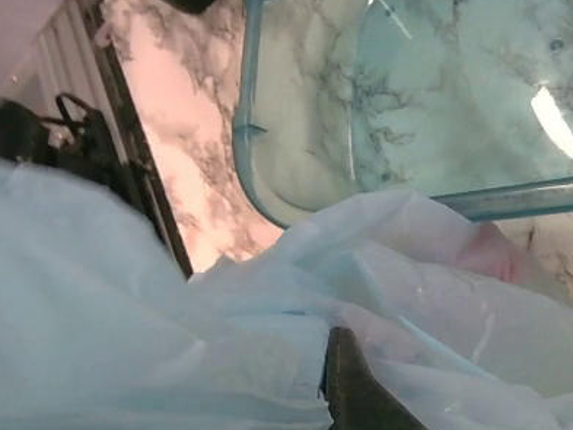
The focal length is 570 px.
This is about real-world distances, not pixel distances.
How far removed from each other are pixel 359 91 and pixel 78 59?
41.2 cm

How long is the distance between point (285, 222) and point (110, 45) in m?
0.439

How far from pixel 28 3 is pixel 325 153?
500mm

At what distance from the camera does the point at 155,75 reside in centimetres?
59.9

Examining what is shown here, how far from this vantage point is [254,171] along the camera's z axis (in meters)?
0.362

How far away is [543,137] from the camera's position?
0.330 meters

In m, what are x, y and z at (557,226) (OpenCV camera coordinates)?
(0.154, 0.006, 0.311)

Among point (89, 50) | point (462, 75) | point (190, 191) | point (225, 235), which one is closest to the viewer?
point (462, 75)

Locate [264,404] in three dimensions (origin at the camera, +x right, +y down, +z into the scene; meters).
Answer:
(-0.004, 0.031, 0.092)

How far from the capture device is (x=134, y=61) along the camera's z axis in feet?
2.060

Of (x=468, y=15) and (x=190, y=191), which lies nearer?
(x=468, y=15)

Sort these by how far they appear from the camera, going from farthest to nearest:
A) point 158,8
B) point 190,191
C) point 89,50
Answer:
point 89,50 > point 158,8 > point 190,191

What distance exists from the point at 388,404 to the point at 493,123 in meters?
0.301

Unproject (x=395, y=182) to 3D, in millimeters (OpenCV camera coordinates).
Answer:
(75, -22, 388)

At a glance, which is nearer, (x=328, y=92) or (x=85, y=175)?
(x=328, y=92)

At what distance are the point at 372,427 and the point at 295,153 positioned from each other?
1.254ft

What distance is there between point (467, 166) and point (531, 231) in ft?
0.199

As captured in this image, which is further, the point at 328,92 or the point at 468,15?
the point at 328,92

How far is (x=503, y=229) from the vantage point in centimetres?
33.1

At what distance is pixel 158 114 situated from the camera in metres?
0.580

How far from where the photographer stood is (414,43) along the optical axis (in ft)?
1.333

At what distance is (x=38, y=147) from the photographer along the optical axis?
1.716 ft

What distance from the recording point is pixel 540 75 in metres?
0.341
